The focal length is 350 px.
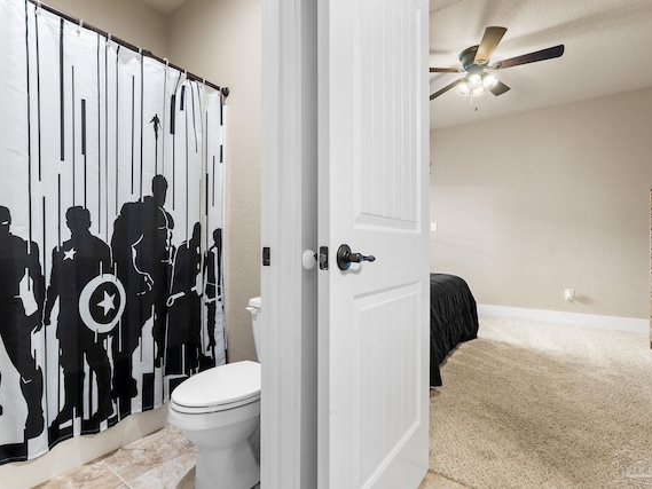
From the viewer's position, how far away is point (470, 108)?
173 inches

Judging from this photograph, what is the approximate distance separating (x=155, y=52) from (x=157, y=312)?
1.83 m

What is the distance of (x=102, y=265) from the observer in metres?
1.57

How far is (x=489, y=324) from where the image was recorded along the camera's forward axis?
4292 mm

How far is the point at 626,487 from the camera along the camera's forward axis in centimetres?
146

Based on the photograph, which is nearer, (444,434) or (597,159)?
(444,434)

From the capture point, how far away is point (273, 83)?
3.18 feet

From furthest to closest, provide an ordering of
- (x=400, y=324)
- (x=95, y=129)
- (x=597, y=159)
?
(x=597, y=159), (x=95, y=129), (x=400, y=324)

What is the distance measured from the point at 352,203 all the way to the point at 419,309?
0.67m

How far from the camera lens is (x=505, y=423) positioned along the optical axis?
1.95 meters

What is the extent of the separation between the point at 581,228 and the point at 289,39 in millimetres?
4570

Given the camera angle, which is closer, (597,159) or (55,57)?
(55,57)

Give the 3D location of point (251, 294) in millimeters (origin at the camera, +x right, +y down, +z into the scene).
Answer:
(-421, 283, 1952)

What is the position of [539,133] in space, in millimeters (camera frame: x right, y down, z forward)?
(2650, -1388, 4531)

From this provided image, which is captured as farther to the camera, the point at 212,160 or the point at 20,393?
the point at 212,160

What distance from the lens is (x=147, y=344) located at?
173cm

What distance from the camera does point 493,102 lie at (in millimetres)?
4286

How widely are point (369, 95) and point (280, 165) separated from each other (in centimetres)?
35

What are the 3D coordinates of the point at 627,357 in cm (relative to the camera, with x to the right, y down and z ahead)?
(254, 96, 310)

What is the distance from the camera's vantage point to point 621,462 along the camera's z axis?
1623mm

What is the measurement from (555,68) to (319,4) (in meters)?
3.56

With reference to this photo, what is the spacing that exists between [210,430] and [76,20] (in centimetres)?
179

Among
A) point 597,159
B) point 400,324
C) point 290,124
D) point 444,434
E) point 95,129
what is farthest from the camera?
point 597,159
